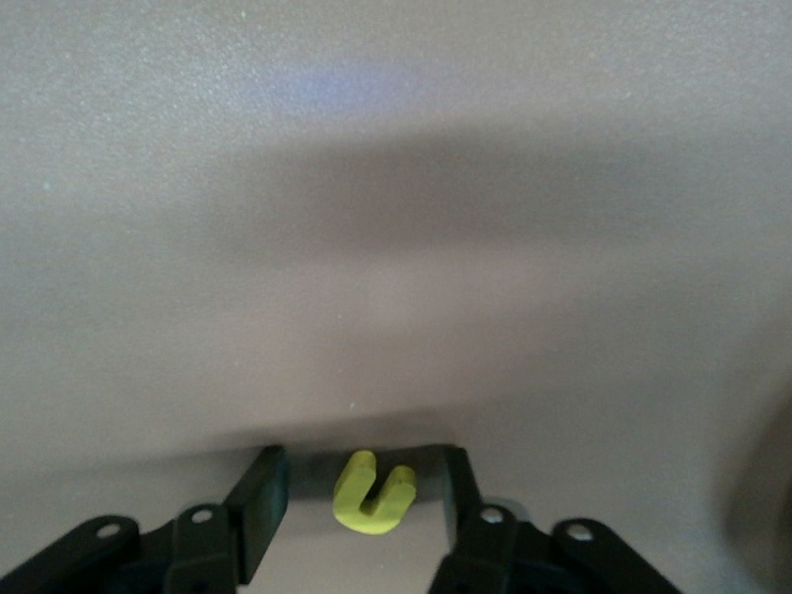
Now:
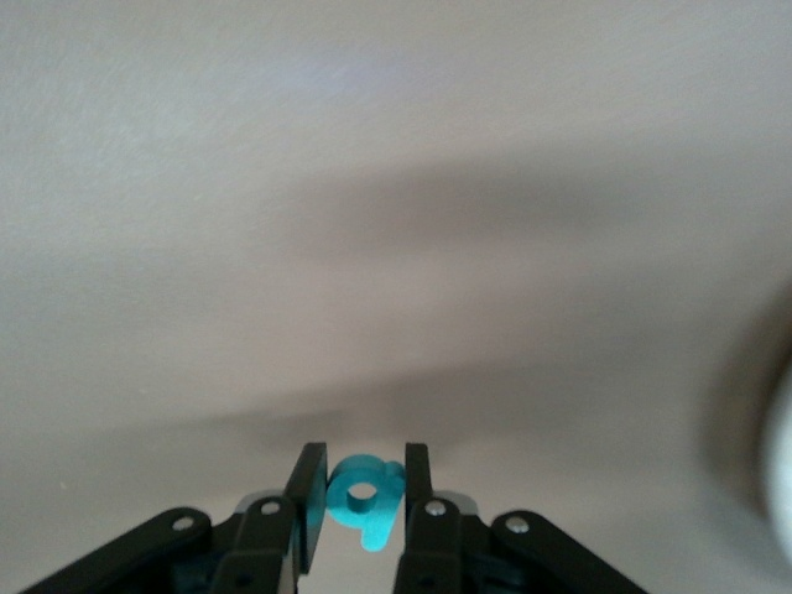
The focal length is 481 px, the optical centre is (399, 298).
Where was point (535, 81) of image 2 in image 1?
[543, 33]
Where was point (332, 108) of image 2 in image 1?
[245, 62]
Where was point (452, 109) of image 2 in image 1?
[421, 70]
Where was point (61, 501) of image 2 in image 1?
out of view
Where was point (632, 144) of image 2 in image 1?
[677, 132]
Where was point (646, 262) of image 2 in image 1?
[684, 297]
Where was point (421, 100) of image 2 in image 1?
[376, 56]
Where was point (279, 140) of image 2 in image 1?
[168, 107]
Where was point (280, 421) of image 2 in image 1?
[183, 488]
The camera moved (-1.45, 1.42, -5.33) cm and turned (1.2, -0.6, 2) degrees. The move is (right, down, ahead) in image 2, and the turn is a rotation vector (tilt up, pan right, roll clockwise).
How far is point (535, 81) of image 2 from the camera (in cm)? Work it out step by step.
Same point in image 1: (543, 33)
Lens distortion: small
Corrected for the turn = (543, 33) rotated by (-1.2, 0.6, -2) degrees = (538, 40)
Parallax in y = 40 − 81 = -41 px
Pixels from centre = 40 − 298 = -258 px
Depth = (focal length × move down − pixels from centre × move ahead) / parallax = (481 × 1.42 − (-258) × (-5.33)) / (-41) = (683.02 − 1375.14) / (-41) = -692.12 / (-41) = 16.9 cm
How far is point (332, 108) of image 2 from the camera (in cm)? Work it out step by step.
Same point in image 1: (245, 62)
Lens distortion: small
Corrected for the turn = (245, 62) rotated by (-1.2, 0.6, -2) degrees = (244, 80)
Parallax in x = 244 − 332 = -88 px
Pixels from centre = 244 − 399 = -155 px
Depth = (focal length × move right − pixels from centre × move ahead) / parallax = (481 × (-1.45) − (-155) × (-5.33)) / (-88) = (-697.45 − 826.15) / (-88) = -1523.6 / (-88) = 17.3 cm
